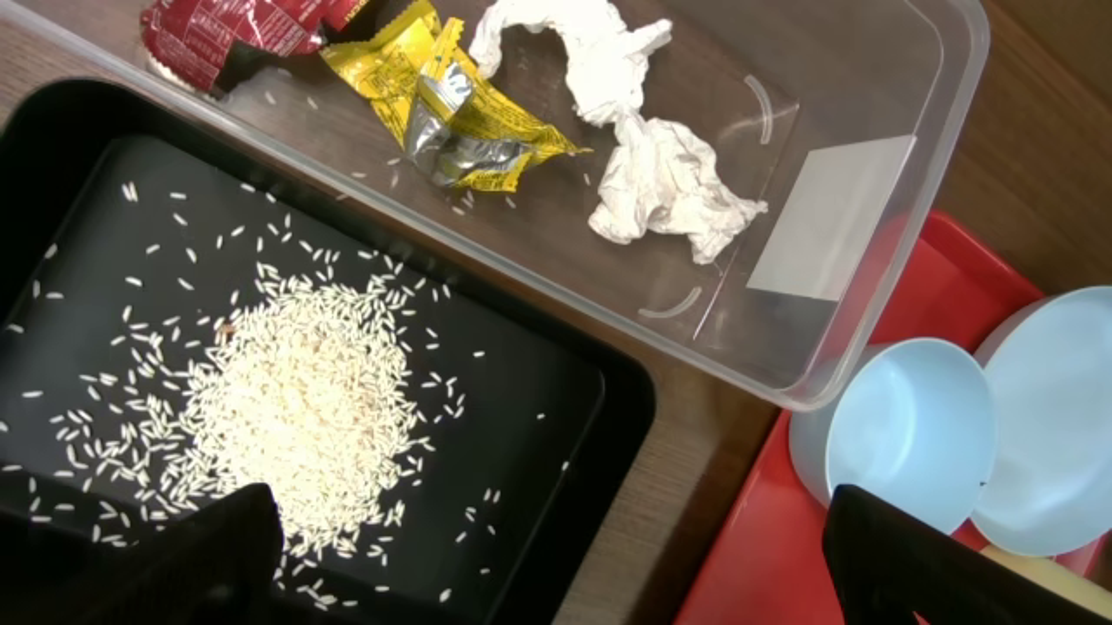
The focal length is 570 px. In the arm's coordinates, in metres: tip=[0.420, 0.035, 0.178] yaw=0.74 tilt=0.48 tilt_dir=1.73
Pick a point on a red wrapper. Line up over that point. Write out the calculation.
Red wrapper: at (195, 28)
Where the gripper would land: (447, 362)
Gap right in the picture ≈ -0.098 m
Gap up in the picture ≈ 0.134 m
Picture right, in the arm's axes = (cos(yaw), sin(yaw)) = (cos(0.74), sin(0.74)) = (0.738, 0.674)
Picture up, in the arm's axes = (-sin(yaw), cos(yaw)) = (-0.674, 0.738)
Move = gap right × picture right + gap up × picture up = -0.098 × (0.738, 0.674) + 0.134 × (-0.674, 0.738) = (-0.163, 0.033) m
New position = tip + move = (0.420, 0.035) + (-0.163, 0.033) = (0.257, 0.068) m
Distance to move = √((-0.163)² + 0.033²) = 0.166 m
Lined up before moving (within 0.02 m)? 0.166 ≥ 0.02, so no
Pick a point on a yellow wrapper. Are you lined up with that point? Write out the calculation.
Yellow wrapper: at (395, 66)
Where the gripper would land: (447, 362)
Gap right in the picture ≈ -0.024 m
Gap up in the picture ≈ 0.133 m
Picture right, in the arm's axes = (cos(yaw), sin(yaw)) = (cos(0.74), sin(0.74)) = (0.738, 0.674)
Picture up, in the arm's axes = (-sin(yaw), cos(yaw)) = (-0.674, 0.738)
Move = gap right × picture right + gap up × picture up = -0.024 × (0.738, 0.674) + 0.133 × (-0.674, 0.738) = (-0.107, 0.082) m
New position = tip + move = (0.420, 0.035) + (-0.107, 0.082) = (0.313, 0.117) m
Distance to move = √((-0.107)² + 0.082²) = 0.135 m
Lined up (within 0.02 m)? 0.135 ≥ 0.02, so no
